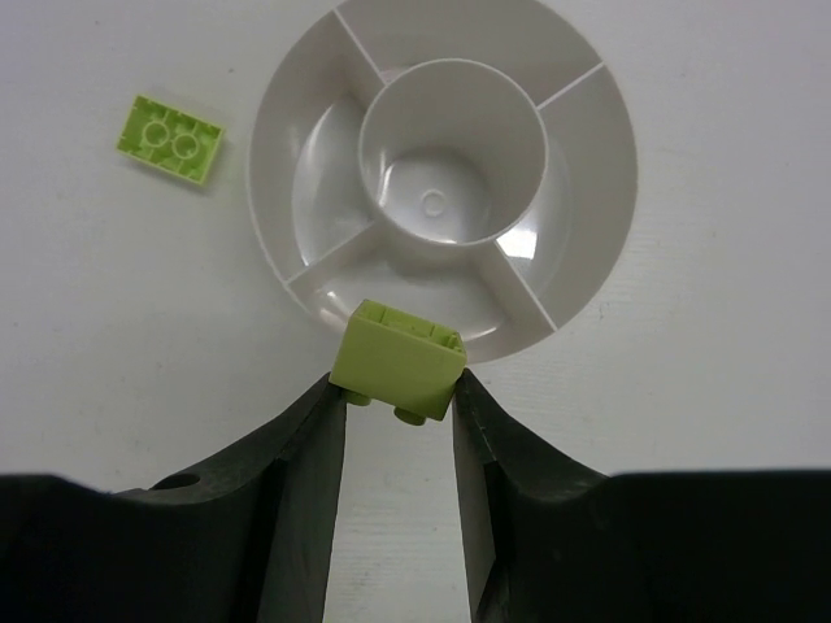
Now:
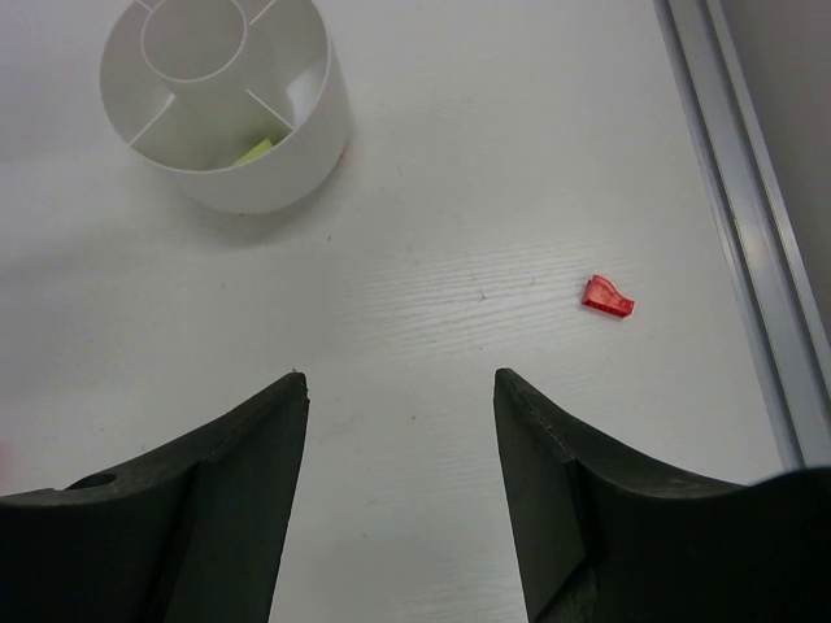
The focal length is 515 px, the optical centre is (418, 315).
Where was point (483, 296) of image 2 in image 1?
hidden
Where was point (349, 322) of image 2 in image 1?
hidden
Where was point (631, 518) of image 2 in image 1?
on the gripper
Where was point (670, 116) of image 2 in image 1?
out of view
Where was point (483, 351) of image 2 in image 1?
hidden
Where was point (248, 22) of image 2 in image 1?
[548, 151]
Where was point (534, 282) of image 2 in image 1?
hidden
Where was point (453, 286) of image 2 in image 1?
hidden
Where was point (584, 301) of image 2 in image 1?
hidden
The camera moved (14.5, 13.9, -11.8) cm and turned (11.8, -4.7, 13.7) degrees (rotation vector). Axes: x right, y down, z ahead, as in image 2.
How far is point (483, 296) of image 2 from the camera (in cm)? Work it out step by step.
Match in image 1: hidden, so can't triangulate
Estimated depth ≈ 37.4 cm
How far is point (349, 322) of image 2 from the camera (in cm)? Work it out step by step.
Match in image 1: hidden, so can't triangulate
Estimated depth ≈ 37.6 cm
